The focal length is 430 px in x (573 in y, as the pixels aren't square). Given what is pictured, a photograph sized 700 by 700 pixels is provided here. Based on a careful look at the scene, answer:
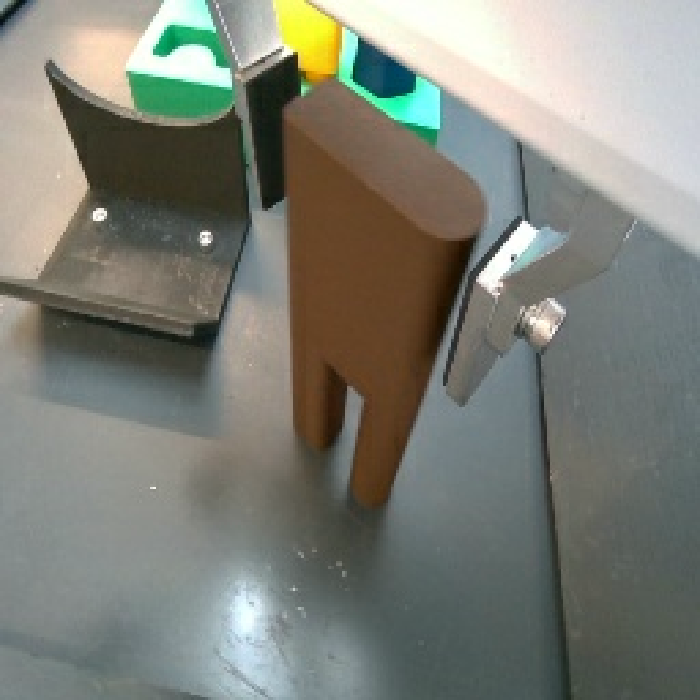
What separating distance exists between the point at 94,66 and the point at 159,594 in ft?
1.205

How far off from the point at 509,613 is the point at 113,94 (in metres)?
0.424

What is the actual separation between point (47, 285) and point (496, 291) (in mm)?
236

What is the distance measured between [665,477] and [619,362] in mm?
54

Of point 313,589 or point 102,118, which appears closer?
point 313,589

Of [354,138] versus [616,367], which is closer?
[354,138]

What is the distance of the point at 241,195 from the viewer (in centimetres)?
29.5

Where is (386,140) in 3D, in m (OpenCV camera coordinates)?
(0.013, -0.045, 0.121)

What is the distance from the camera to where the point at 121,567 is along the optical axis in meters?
0.208

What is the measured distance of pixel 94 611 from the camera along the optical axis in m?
0.199

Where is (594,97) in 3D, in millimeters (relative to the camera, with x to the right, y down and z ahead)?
(36, -27, 60)

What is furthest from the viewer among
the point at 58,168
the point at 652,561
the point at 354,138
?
the point at 58,168

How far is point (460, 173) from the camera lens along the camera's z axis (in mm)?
119

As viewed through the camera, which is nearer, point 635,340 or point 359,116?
point 359,116

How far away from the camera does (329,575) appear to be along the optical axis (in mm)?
214

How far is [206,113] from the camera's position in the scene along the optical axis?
317mm

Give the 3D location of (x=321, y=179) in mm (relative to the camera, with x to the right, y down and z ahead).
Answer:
(-6, -38, 125)

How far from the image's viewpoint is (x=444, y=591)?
0.705 ft

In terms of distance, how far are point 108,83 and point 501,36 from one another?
1.365 feet

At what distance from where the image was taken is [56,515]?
21.7 cm

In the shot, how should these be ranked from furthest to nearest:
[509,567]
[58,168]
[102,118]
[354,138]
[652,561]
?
[58,168] → [102,118] → [509,567] → [652,561] → [354,138]

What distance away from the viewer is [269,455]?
240 mm

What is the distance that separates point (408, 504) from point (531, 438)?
0.276 ft
